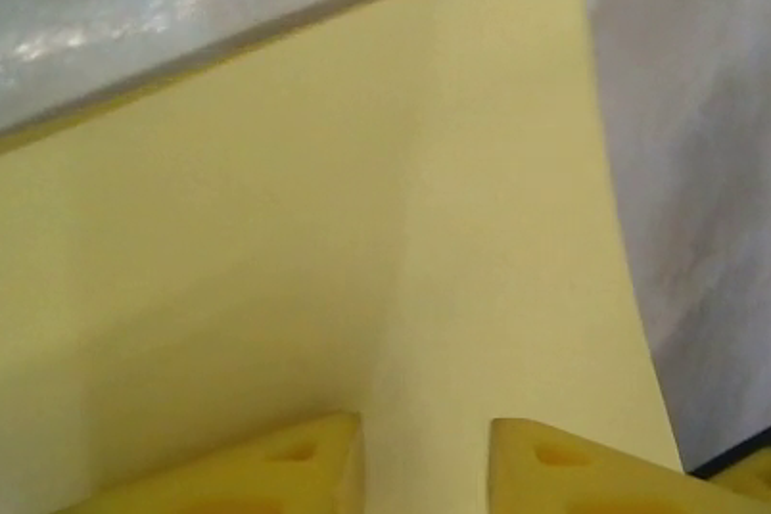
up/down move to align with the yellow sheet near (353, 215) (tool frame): up 2.5 cm
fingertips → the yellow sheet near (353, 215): 3.1 cm
